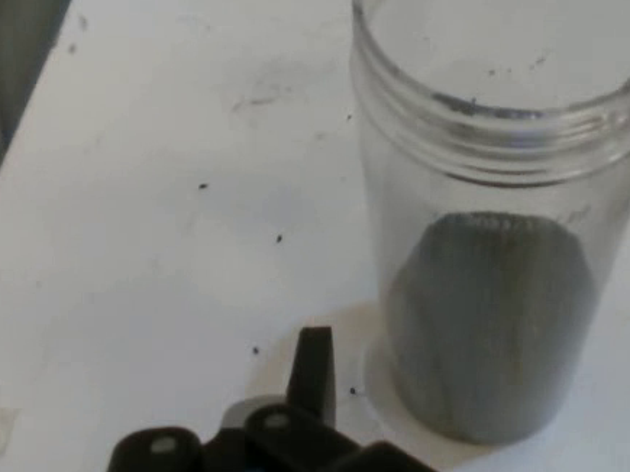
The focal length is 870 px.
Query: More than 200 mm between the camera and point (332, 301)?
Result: yes
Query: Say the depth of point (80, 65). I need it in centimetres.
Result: The camera is 40.4 cm from point (80, 65).
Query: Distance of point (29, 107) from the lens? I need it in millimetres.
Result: Around 396 mm.
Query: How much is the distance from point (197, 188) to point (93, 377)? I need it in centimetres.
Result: Straight line: 8.5 cm.
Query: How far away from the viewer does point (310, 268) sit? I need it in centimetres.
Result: It's about 33.6 cm away.
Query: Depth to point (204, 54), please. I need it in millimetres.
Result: Roughly 398 mm from the viewpoint.
